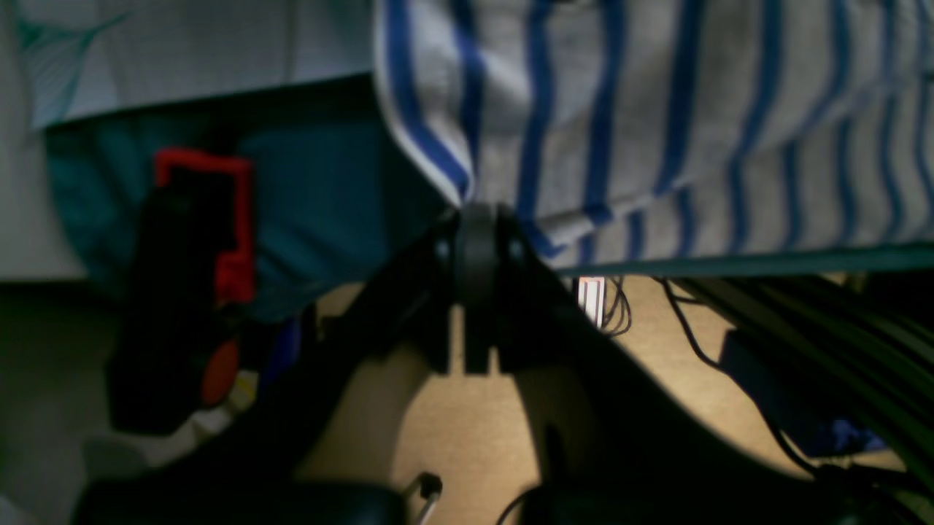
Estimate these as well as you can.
Q: Would the T-shirt @ <657, 110> mostly fit inside a crop of the image's left half?
A: no
B: yes
A: A
Q: Sliding the camera sideways to get the T-shirt @ <657, 110> out of the shot quickest, which way should it move, right or left?
A: left
B: right
A: A
